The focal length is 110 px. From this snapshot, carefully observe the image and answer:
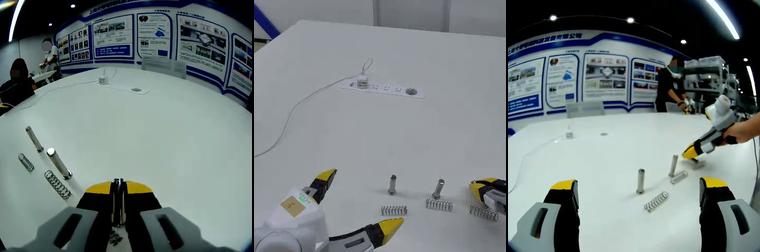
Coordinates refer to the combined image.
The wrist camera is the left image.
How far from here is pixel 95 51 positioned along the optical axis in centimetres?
228.7

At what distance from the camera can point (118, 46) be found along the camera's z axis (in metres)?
1.953

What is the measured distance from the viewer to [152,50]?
66.33 inches

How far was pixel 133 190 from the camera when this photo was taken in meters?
0.081

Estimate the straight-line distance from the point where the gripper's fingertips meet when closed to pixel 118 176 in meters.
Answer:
0.023

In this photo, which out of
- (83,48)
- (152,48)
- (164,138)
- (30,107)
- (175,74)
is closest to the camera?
(164,138)

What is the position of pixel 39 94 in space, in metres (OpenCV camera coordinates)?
(-0.497, -0.191, 0.472)

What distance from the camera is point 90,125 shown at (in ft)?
0.780

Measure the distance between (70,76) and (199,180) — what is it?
0.985 metres

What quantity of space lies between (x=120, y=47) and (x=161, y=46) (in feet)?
2.916

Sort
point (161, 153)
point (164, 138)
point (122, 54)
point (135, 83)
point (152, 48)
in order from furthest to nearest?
point (122, 54), point (152, 48), point (135, 83), point (164, 138), point (161, 153)

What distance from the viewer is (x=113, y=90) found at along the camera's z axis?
0.422 metres

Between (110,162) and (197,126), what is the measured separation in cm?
23.5

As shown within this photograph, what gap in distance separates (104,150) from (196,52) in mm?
2090

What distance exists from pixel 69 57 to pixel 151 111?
3964mm

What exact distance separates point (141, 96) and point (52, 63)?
2.630 meters

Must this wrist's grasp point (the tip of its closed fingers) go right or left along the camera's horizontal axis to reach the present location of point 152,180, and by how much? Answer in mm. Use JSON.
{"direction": "right", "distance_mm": 42}

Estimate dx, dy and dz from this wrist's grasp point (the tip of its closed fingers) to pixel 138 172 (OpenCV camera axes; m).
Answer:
(0.022, 0.002, 0.028)

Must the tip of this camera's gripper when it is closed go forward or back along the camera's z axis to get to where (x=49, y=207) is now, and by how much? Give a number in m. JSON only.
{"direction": "back", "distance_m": 0.033}

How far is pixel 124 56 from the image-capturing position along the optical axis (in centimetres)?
204.4

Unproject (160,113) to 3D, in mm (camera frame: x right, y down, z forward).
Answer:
(93, -35, 288)

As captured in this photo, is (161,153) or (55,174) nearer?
(55,174)

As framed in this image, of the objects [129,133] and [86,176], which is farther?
[129,133]

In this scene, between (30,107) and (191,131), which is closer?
(191,131)

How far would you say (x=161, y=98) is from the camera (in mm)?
372

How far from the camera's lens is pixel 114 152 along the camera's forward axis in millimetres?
179

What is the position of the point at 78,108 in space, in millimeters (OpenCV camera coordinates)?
(-137, -51, 301)
